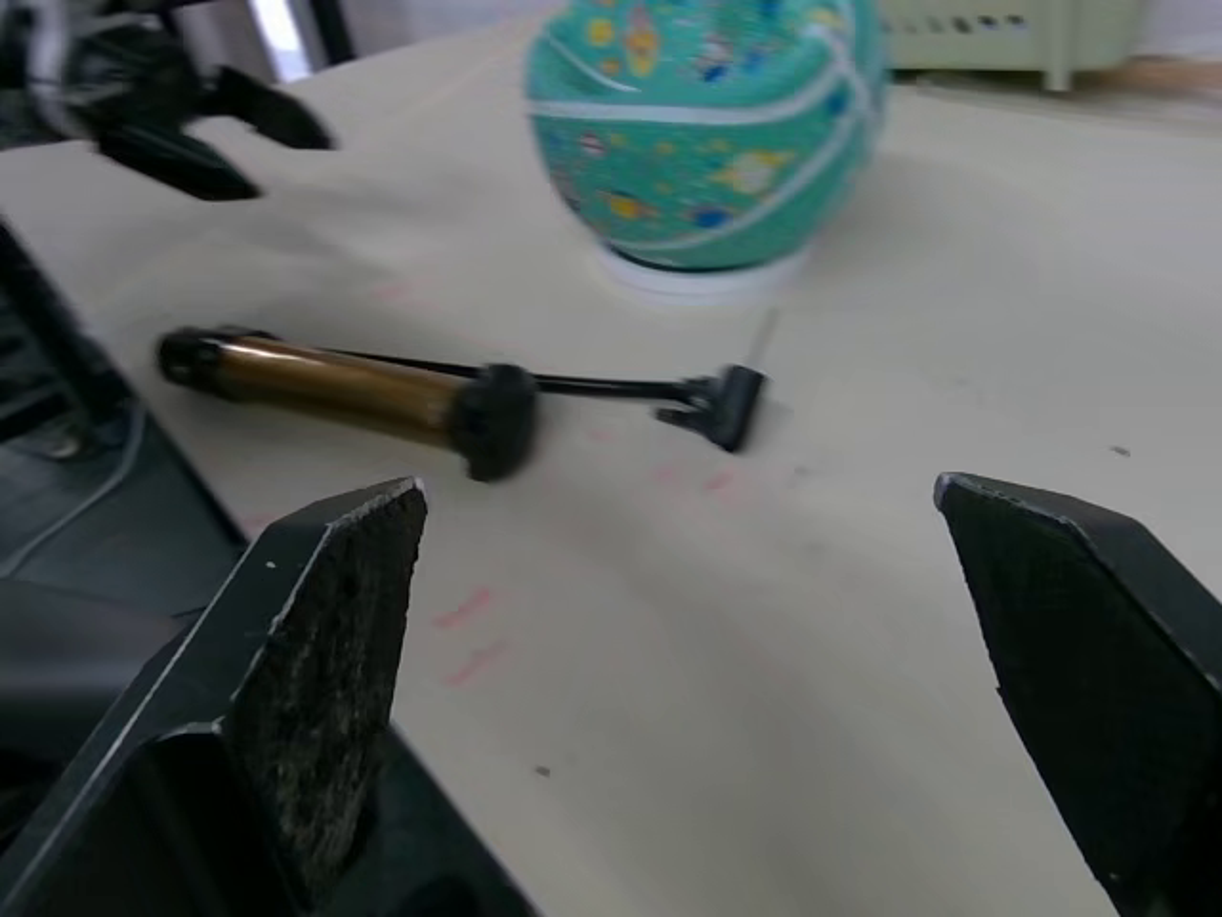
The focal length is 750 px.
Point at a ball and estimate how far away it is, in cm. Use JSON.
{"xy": [709, 125], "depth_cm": 28.6}
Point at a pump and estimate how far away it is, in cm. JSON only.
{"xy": [361, 386], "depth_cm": 29.6}
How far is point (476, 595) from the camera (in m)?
0.246
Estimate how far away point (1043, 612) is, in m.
0.078
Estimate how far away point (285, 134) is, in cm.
42.0
